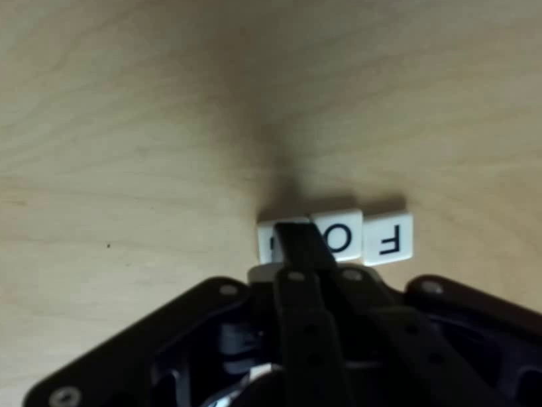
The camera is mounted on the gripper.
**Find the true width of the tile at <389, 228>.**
Approximately 1.8 cm.

